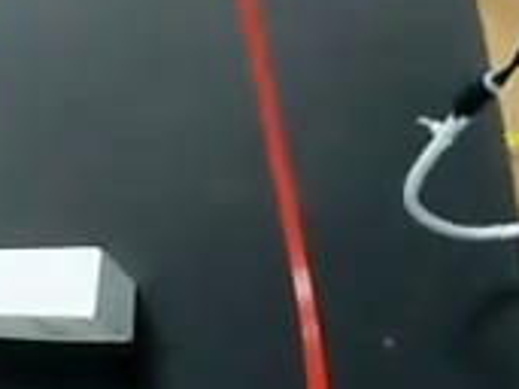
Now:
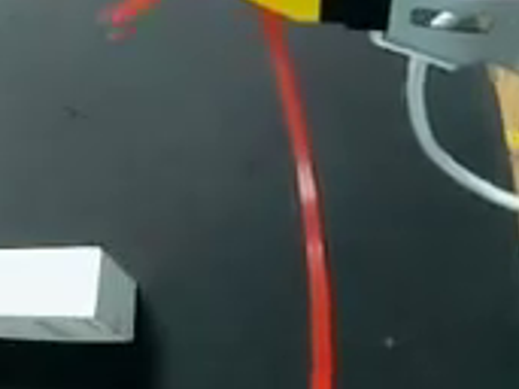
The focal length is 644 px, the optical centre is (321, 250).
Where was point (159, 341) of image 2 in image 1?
[158, 342]
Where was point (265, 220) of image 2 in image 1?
[262, 220]
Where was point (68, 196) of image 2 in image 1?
[67, 196]
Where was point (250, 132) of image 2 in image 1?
[249, 132]
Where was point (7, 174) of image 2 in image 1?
[7, 174]
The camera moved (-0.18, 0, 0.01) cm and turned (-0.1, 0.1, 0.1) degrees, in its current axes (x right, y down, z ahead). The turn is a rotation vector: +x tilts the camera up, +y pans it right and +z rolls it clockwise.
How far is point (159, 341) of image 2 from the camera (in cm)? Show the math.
Same point in image 1: (158, 342)
Lens distortion: small
Without the rotation = (158, 342) rotated by (0.1, -0.1, -0.1) degrees = (157, 341)
Shift in x = 157 − 159 = -2 px, too small to triangulate
Depth ≈ 61.8 cm
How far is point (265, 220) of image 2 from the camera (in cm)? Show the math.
Same point in image 1: (262, 220)
Lens distortion: small
Without the rotation = (262, 220) rotated by (0.1, -0.1, -0.1) degrees = (261, 219)
Shift in x = 261 − 265 = -4 px, too small to triangulate
Depth ≈ 65.8 cm
